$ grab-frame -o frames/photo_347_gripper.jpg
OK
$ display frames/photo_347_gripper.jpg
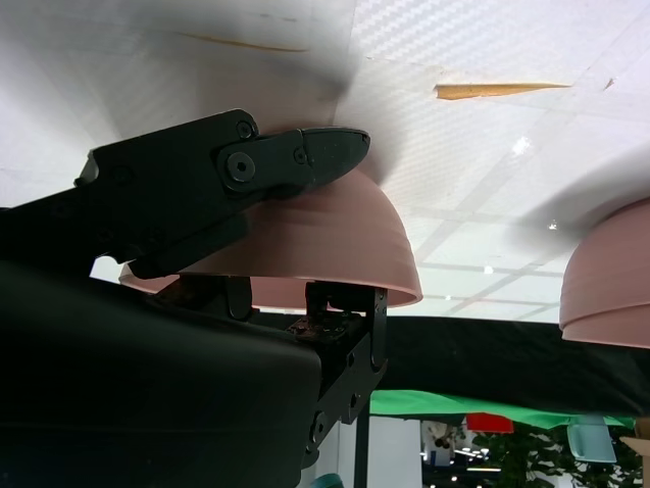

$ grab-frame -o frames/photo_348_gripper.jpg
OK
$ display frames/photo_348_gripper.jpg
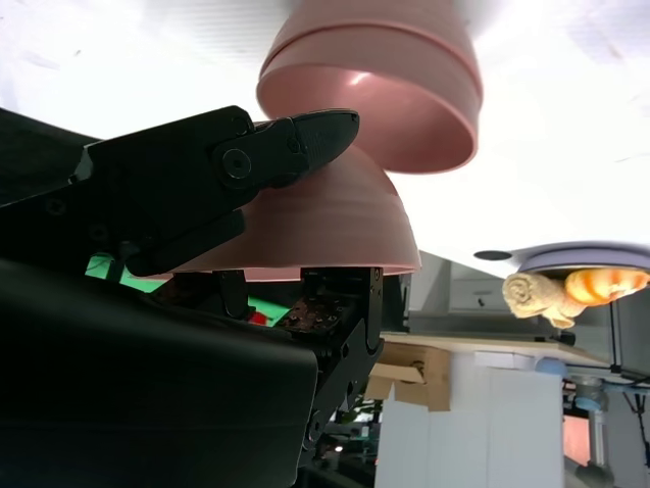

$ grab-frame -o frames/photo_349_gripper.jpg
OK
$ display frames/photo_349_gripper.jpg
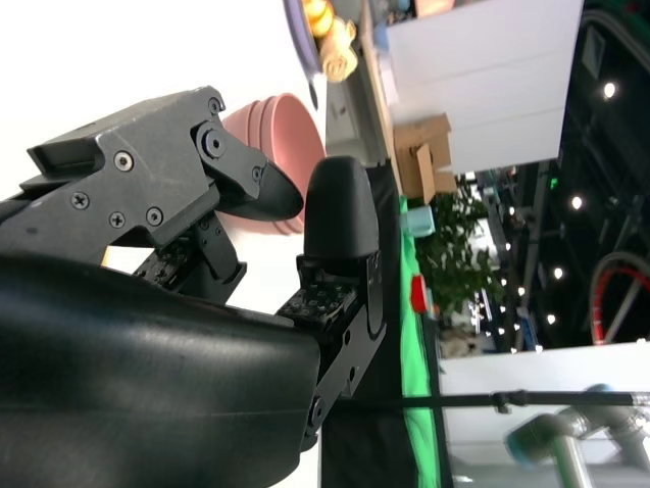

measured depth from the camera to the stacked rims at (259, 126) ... 31.4 cm
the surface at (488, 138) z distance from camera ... 234.0 cm
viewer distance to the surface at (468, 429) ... 237.3 cm
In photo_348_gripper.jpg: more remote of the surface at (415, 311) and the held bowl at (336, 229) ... the surface at (415, 311)
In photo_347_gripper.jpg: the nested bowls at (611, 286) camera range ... 19.1 cm
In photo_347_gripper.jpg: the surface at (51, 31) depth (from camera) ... 12.1 cm
